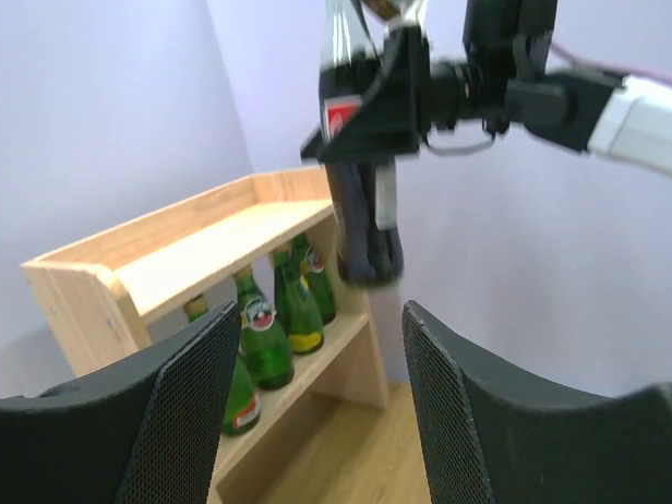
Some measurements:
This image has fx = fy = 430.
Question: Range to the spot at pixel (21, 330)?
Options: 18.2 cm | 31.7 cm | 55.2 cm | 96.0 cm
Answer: 55.2 cm

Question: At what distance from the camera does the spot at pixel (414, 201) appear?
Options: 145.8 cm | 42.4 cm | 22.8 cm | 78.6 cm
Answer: 78.6 cm

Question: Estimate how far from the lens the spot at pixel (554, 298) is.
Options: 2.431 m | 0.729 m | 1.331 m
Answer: 0.729 m

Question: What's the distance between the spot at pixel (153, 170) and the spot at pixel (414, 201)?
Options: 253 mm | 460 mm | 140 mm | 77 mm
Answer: 460 mm

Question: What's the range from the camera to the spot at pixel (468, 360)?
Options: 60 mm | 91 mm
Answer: 91 mm

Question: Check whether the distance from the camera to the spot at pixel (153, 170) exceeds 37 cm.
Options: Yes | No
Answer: Yes

